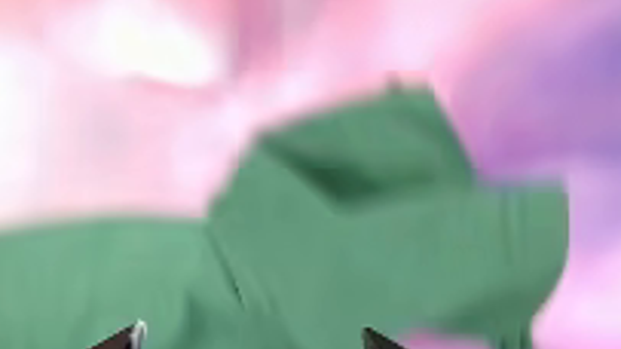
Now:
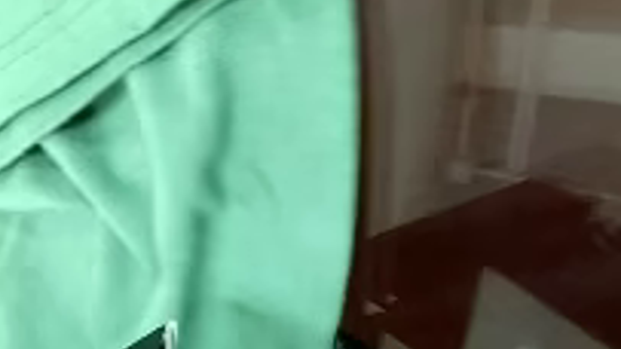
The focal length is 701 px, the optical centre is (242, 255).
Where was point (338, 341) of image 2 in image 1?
on the gripper
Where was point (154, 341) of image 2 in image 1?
on the gripper
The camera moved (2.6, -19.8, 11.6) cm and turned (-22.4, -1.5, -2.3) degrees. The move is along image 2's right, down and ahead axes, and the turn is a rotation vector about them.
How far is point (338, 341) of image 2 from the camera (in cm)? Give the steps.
Match in image 1: it moves with the camera, so can't triangulate
Estimated depth ≈ 18.9 cm
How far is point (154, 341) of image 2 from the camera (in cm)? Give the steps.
Match in image 1: it moves with the camera, so can't triangulate
Estimated depth ≈ 18.5 cm
